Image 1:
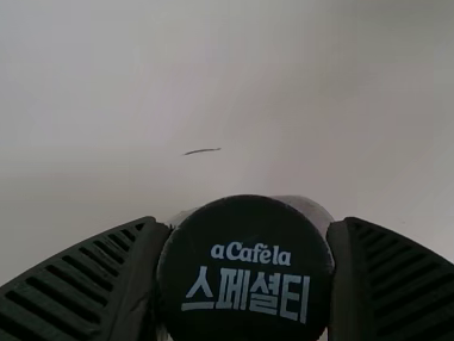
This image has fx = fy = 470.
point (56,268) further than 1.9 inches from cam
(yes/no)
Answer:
Yes.
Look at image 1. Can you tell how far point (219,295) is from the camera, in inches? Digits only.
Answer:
4.0
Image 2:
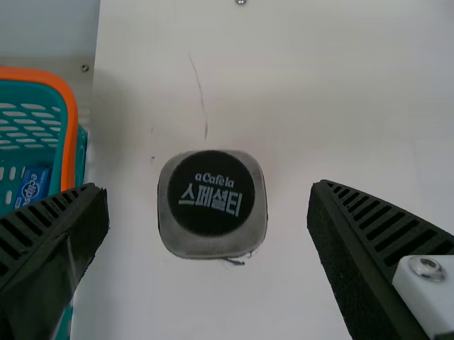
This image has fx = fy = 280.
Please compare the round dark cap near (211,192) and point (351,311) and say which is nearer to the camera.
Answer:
point (351,311)
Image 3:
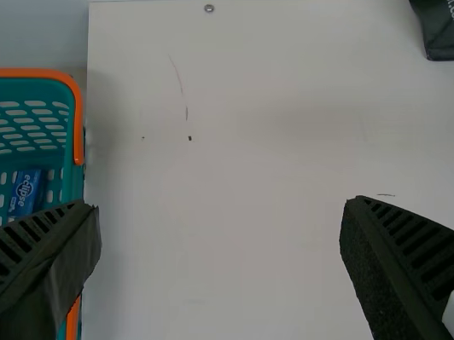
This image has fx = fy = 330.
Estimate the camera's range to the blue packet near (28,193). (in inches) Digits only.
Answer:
20.1
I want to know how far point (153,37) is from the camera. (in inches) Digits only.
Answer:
18.5
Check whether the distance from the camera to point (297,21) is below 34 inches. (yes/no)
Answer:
Yes.
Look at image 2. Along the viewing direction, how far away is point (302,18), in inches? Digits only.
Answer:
13.2
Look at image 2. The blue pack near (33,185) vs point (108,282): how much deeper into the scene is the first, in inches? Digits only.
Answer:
5.1
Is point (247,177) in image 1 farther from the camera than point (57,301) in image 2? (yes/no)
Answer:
Yes.
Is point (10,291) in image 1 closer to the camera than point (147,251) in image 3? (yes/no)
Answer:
Yes.
